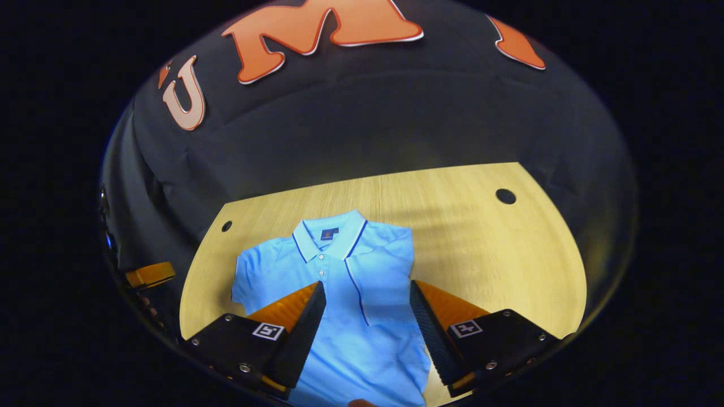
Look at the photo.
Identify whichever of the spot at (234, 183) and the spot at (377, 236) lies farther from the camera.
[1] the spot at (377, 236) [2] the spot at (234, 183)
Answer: 2
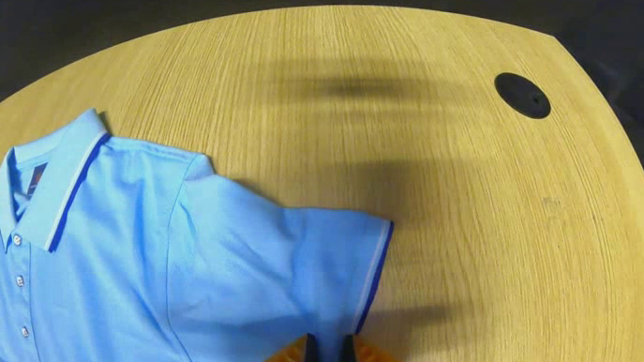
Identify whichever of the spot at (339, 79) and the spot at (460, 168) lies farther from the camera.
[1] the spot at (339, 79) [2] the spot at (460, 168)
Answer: 1
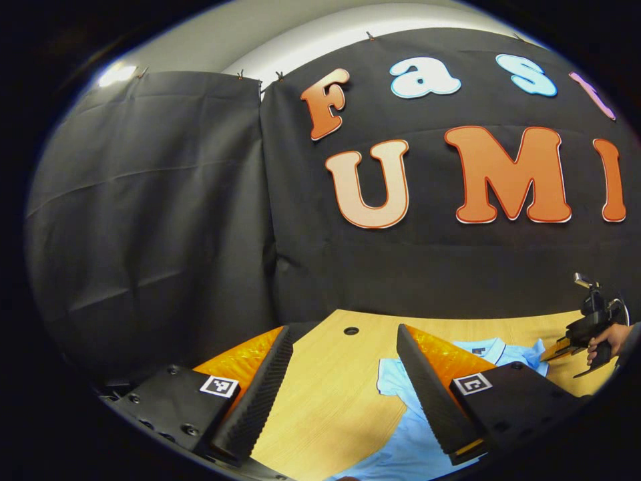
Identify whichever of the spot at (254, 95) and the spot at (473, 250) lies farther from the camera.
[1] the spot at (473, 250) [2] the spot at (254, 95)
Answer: 2
